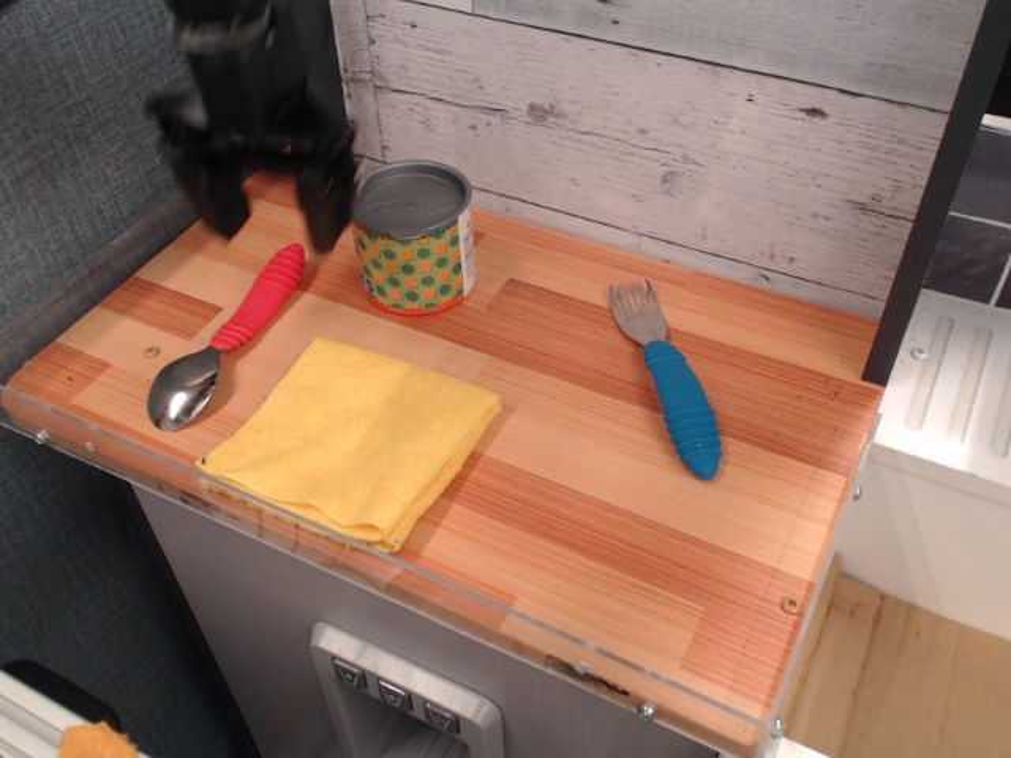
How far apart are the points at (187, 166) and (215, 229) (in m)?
0.038
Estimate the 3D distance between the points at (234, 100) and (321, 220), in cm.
6.4
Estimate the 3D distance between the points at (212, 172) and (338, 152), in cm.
6.7
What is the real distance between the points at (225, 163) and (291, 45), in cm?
6.3
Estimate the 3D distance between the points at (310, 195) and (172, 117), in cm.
7.0
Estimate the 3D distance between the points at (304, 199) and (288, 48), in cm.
6.5
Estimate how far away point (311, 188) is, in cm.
42.5
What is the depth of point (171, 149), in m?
0.437
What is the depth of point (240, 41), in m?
0.380
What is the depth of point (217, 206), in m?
0.460
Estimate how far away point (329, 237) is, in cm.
44.7
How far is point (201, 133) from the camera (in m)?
0.443
